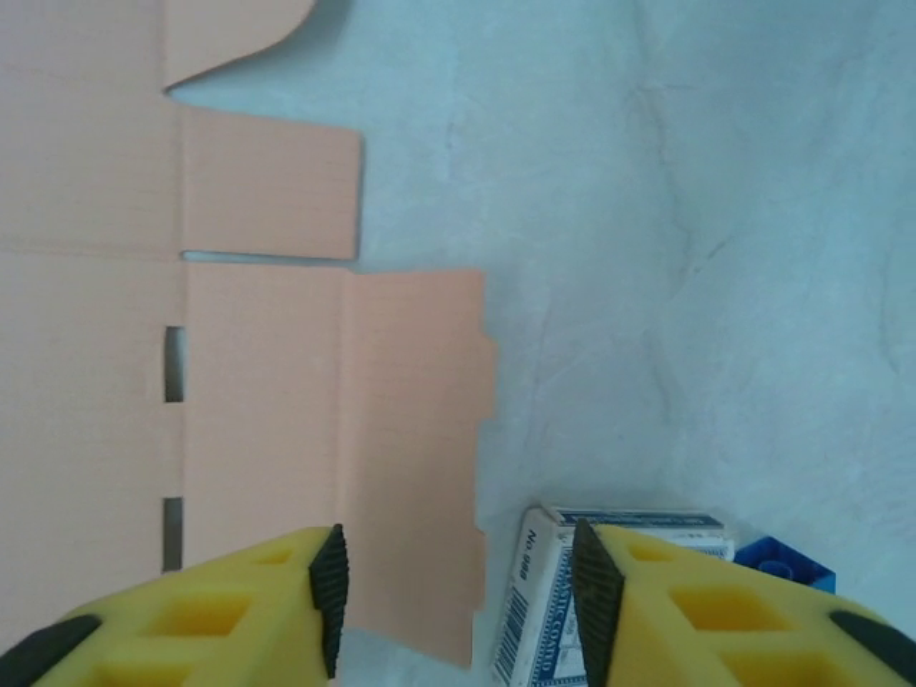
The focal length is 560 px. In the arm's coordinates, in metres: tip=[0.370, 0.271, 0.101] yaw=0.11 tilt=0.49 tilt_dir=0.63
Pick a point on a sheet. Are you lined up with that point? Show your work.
Sheet: pixel (258, 402)
Where the gripper would land: (338, 407)
Gap right in the image ≈ -0.023 m
Gap up in the image ≈ 0.004 m
Image right, in the arm's axes = (cos(yaw), sin(yaw)) = (cos(0.11), sin(0.11)) = (0.994, 0.110)
Image up, in the arm's axes = (-sin(yaw), cos(yaw)) = (-0.110, 0.994)
Move = gap right × image right + gap up × image up = -0.023 × (0.994, 0.110) + 0.004 × (-0.110, 0.994) = (-0.023, 0.001) m
Target = tip + move = (0.370, 0.271) + (-0.023, 0.001) = (0.347, 0.272) m
Distance to move = √((-0.023)² + 0.001²) = 0.023 m
Lined up (within 0.02 m)? 0.023 ≥ 0.02, so no
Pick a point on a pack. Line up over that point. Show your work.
Pack: pixel (538, 608)
Where the gripper would land: (338, 407)
Gap right in the image ≈ 0.059 m
Gap up in the image ≈ -0.076 m
Image right, in the arm's axes = (cos(yaw), sin(yaw)) = (cos(0.11), sin(0.11)) = (0.994, 0.110)
Image up, in the arm's axes = (-sin(yaw), cos(yaw)) = (-0.110, 0.994)
Move = gap right × image right + gap up × image up = 0.059 × (0.994, 0.110) + (-0.076) × (-0.110, 0.994) = (0.067, -0.069) m
Target = tip + move = (0.370, 0.271) + (0.067, -0.069) = (0.437, 0.202) m
Distance to move = √(0.067² + (-0.069)²) = 0.096 m
Already lined up (within 0.02 m)? 0.096 ≥ 0.02, so no
